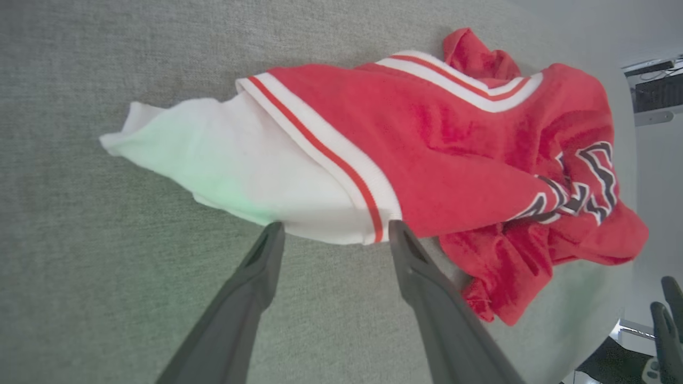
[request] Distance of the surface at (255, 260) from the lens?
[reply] 0.083 metres
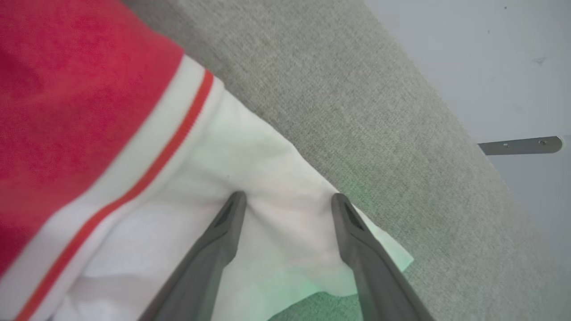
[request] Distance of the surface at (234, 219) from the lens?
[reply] 0.086 metres
